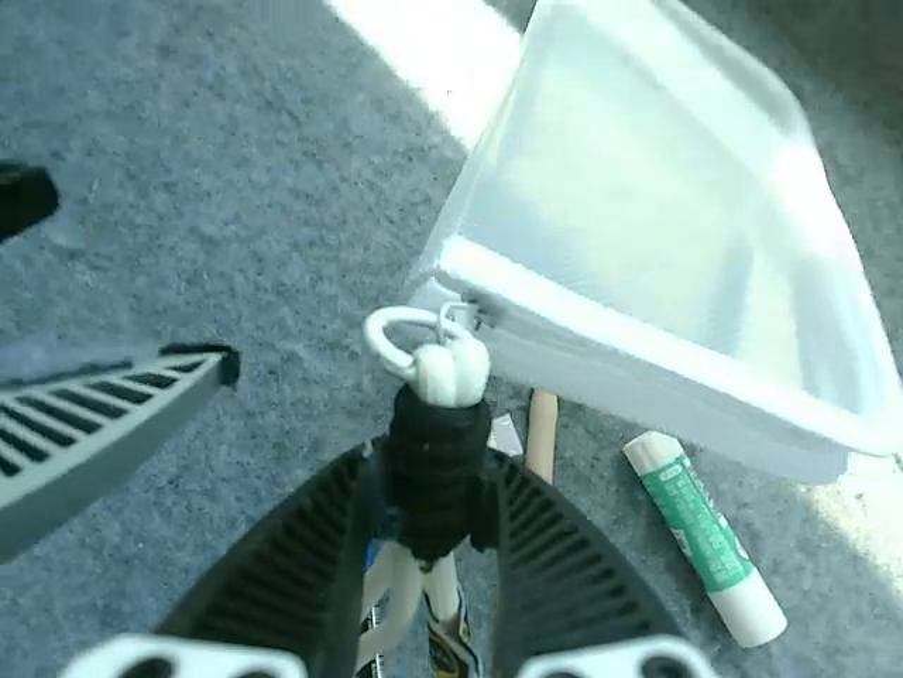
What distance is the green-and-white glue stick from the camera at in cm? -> approximately 22.8 centimetres
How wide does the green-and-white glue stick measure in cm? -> approximately 1.9 centimetres
